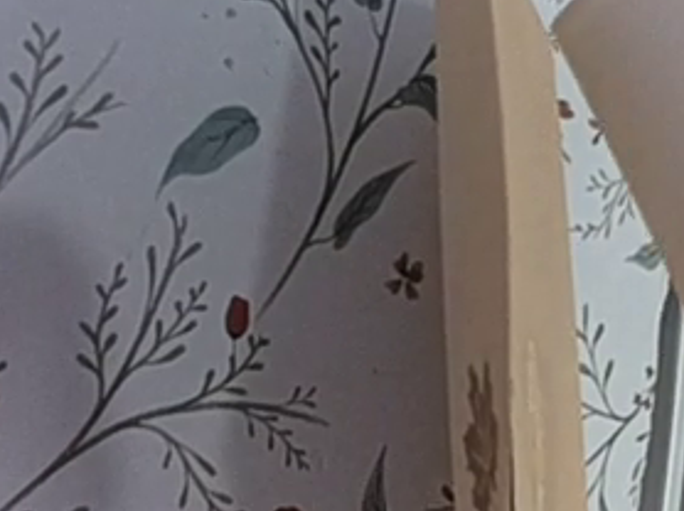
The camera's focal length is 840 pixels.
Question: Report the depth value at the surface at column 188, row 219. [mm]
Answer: About 164mm.

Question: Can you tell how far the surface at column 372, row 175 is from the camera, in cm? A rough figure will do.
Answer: About 19cm.

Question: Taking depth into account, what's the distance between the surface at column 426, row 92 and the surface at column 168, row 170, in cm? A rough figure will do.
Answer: About 7cm.

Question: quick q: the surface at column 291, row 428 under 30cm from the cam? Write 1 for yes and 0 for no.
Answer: 1

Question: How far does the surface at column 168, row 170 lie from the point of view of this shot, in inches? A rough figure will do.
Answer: About 6in.

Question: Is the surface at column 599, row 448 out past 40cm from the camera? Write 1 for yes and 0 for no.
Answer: 0

